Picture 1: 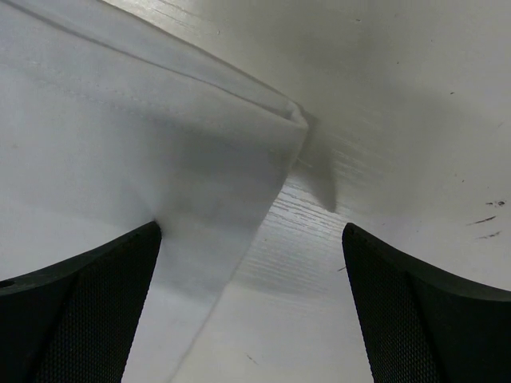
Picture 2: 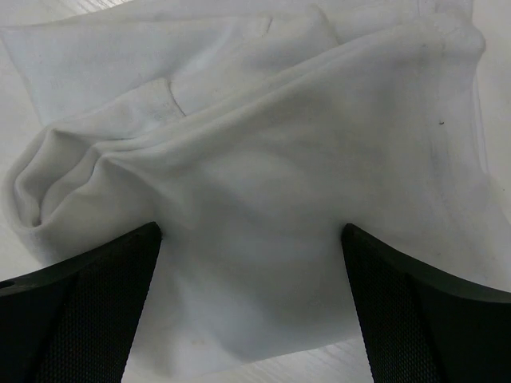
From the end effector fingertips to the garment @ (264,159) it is 4 cm.
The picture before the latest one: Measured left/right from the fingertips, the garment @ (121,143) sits 5 cm to the left.
